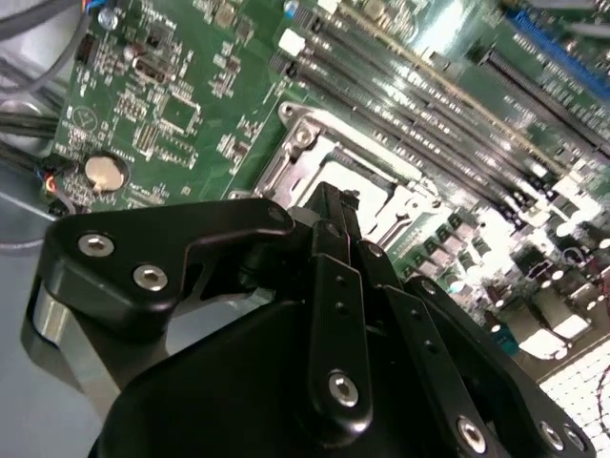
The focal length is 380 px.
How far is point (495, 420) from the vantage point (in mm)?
86

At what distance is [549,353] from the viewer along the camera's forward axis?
0.732 feet

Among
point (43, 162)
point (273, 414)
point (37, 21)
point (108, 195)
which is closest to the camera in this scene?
point (273, 414)

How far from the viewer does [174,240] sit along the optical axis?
83 millimetres

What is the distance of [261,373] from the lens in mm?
69

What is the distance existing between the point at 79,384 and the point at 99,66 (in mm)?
154

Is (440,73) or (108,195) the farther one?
(108,195)

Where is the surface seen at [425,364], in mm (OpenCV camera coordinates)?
(25, 28, 77)

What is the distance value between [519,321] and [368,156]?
0.14 meters

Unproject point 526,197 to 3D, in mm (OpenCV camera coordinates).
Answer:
(116, -16, 194)

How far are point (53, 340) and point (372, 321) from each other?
0.238 feet

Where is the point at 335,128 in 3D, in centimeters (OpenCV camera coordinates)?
(1.6, -4.8, 18.5)

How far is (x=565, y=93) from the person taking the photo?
0.17 meters

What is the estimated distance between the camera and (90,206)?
0.22 metres

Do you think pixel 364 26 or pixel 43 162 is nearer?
pixel 364 26

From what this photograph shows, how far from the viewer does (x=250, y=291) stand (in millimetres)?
109

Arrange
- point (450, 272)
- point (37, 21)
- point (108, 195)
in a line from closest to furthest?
point (37, 21)
point (108, 195)
point (450, 272)

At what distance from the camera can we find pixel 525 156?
18.8 cm

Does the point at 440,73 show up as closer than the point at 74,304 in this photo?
No

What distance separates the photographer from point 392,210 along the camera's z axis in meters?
0.20

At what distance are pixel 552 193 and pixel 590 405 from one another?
117 millimetres

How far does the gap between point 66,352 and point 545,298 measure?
250mm

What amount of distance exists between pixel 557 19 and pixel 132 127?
7.30 inches
